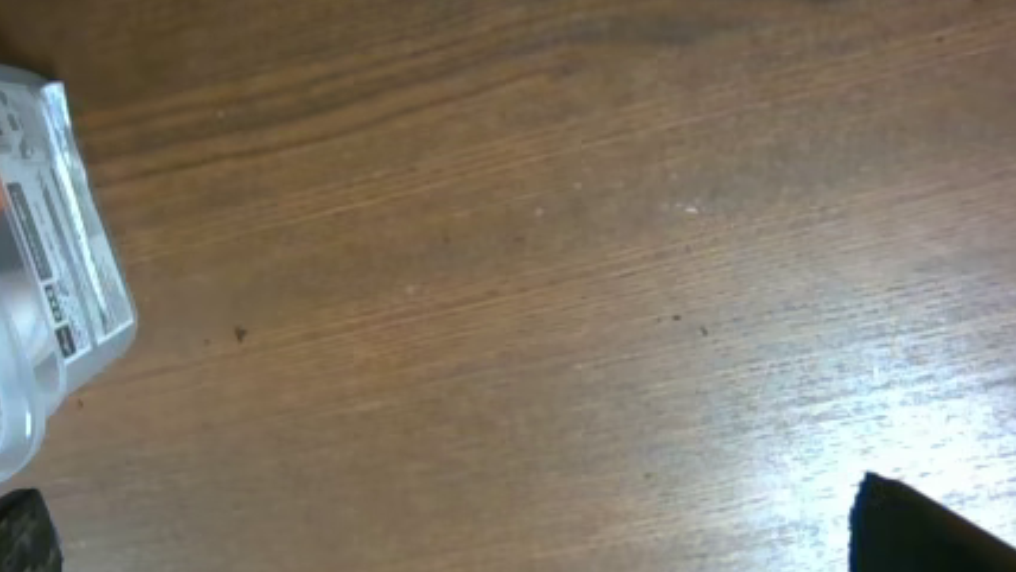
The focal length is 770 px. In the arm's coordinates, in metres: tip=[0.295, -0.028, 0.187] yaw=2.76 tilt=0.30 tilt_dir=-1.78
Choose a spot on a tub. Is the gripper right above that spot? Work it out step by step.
Tub: pixel (29, 231)
Spot straight below the gripper: (452, 273)
Error right in the picture ≈ -0.127 m
Error up in the picture ≈ 0.021 m
Picture right, in the arm's axes = (cos(yaw), sin(yaw)) = (cos(2.76), sin(2.76)) = (-0.928, 0.372)
Picture up, in the arm's axes = (-sin(yaw), cos(yaw)) = (-0.372, -0.928)
Move = error right × picture right + error up × picture up = -0.127 × (-0.928, 0.372) + 0.021 × (-0.372, -0.928) = (0.110, -0.067) m
Goal = tip + move = (0.295, -0.028) + (0.110, -0.067) = (0.405, -0.095) m
Distance to move = √(0.110² + (-0.067)²) = 0.129 m
Lined up (within 0.02 m)? 0.129 ≥ 0.02, so no
